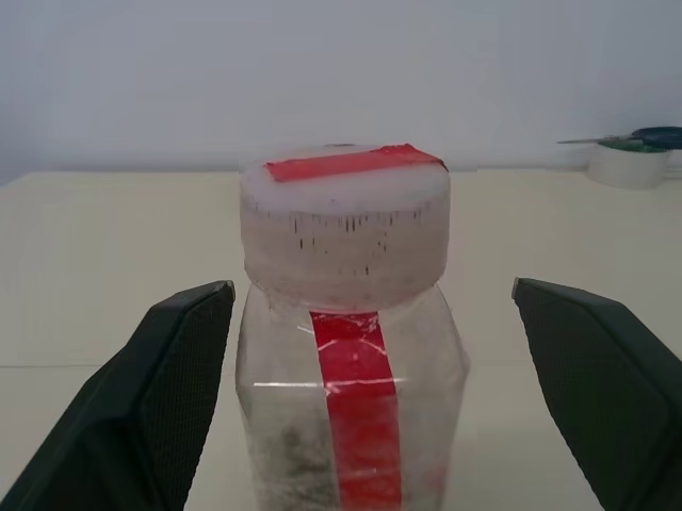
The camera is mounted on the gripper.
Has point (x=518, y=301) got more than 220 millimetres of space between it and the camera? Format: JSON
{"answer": false}
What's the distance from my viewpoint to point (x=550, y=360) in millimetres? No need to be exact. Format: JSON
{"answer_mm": 86}
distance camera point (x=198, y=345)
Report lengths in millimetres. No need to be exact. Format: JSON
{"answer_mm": 77}
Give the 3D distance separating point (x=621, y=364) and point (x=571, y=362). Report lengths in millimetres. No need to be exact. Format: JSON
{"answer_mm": 14}
